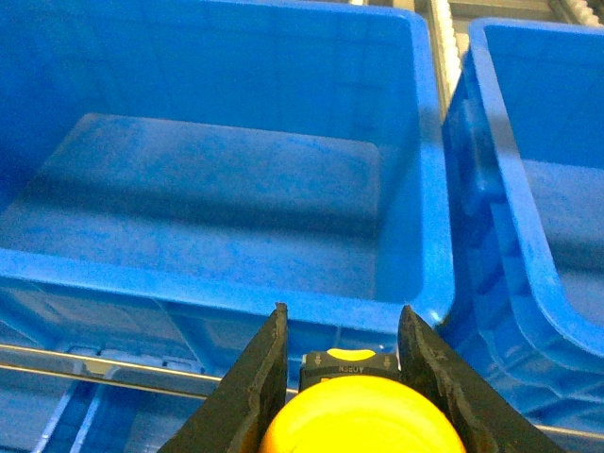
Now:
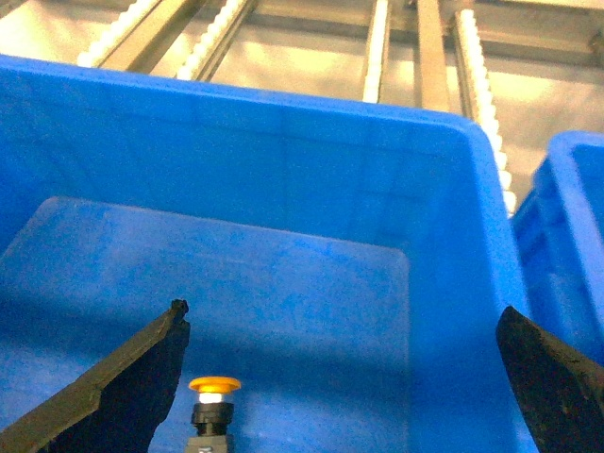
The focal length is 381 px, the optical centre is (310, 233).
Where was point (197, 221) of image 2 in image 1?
[208, 127]
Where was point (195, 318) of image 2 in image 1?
[210, 191]
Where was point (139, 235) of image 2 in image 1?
[162, 138]
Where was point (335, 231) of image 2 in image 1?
[319, 129]
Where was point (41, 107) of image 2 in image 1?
[90, 21]
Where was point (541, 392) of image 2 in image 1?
on the gripper
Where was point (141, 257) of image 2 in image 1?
[164, 152]
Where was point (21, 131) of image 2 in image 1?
[70, 47]
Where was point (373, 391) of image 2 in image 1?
[350, 232]
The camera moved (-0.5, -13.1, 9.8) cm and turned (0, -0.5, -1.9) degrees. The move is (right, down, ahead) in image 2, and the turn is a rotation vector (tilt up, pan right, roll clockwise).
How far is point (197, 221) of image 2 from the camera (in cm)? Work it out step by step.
Same point in image 1: (208, 127)
Lens distortion: small
Corrected for the turn = (208, 127) rotated by (0, 0.5, 1.9) degrees = (215, 124)
Disparity in y = 124 − 221 = -97 px
Pixels from centre = 124 − 233 = -109 px
Depth = (focal length × move down − pixels from centre × move ahead) / disparity = (381 × (-13.1) − (-109) × 9.8) / (-97) = (-4991.1 − (-1068.2)) / (-97) = -3922.9 / (-97) = 40.4 cm
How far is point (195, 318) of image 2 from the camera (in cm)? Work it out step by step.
Same point in image 1: (210, 191)
Lens distortion: small
Corrected for the turn = (210, 191) rotated by (0, 0.5, 1.9) degrees = (215, 188)
Disparity in y = 188 − 318 = -130 px
Pixels from centre = 188 − 233 = -45 px
Depth = (focal length × move down − pixels from centre × move ahead) / disparity = (381 × (-13.1) − (-45) × 9.8) / (-130) = (-4991.1 − (-441)) / (-130) = -4550.1 / (-130) = 35.0 cm
